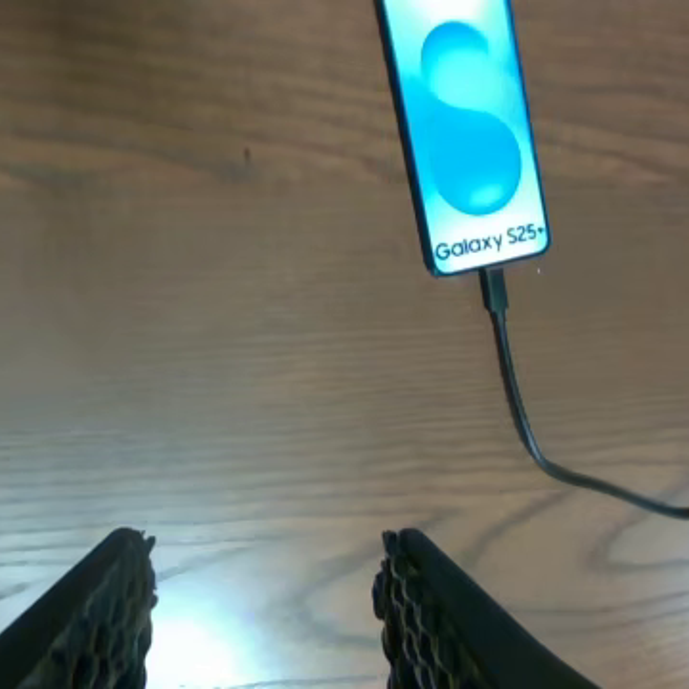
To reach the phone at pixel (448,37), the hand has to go right.
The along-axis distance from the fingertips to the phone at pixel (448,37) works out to 29 cm.
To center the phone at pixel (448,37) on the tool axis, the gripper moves 10 cm to the right and 7 cm up.
